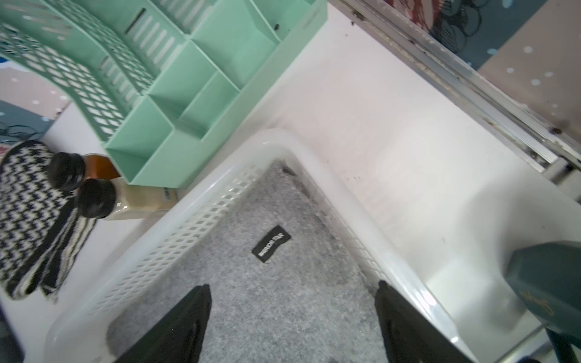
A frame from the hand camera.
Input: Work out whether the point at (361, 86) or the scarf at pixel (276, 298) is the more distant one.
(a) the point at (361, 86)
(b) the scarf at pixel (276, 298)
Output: a
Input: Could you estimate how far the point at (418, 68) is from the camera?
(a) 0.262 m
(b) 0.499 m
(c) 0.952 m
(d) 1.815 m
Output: a
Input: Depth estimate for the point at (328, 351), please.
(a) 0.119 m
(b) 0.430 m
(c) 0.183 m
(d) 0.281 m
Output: c
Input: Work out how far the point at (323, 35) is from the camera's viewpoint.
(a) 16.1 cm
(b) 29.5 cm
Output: b
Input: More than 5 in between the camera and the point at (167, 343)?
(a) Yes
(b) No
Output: b
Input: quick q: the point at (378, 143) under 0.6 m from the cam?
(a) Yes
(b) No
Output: a
